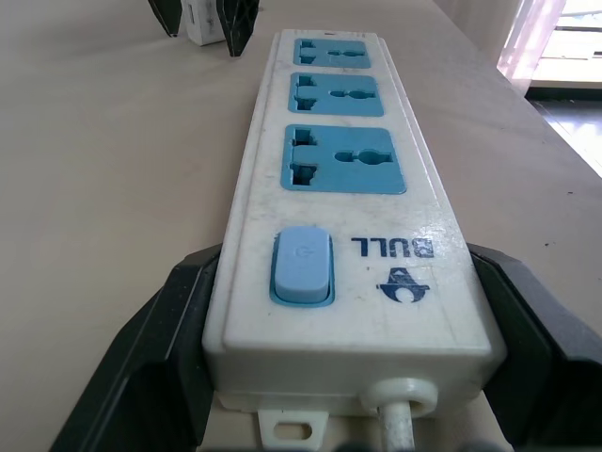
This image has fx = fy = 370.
Check whether the distance from the camera to the charger at [203, 14] exceeds 100 millimetres. Yes or no?

Yes.

Say which is more distant from the camera: pixel [272, 85] or pixel [263, 301].

Pixel [272, 85].

Need depth of pixel [240, 88] from the camera. Answer in millimeters.

Roughly 198 millimetres.

Quick one: depth of pixel [423, 411]? Answer in millimeters.

Roughly 76 millimetres.

Could you estimate how far pixel [455, 236] is from the camera? Answer in millimeters.

Roughly 85 millimetres.

